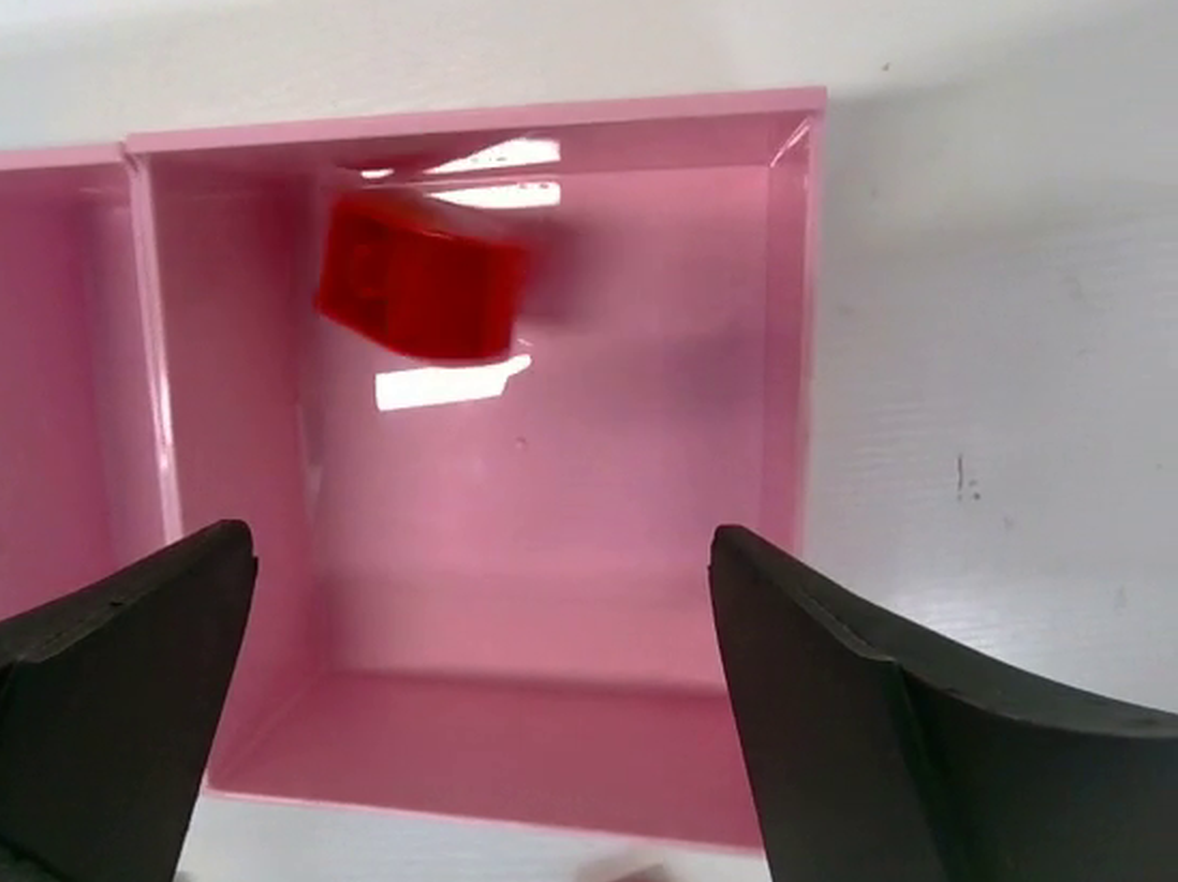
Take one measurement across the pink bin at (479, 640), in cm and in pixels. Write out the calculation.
Physical size ≈ 16.5 cm
Edge pixels: (342, 120), (384, 806)
Size in pixels = √((384 - 342)² + (806 - 120)²) = 687 px
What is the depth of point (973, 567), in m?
0.24
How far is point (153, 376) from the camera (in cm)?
20.5
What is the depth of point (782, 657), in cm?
11.0
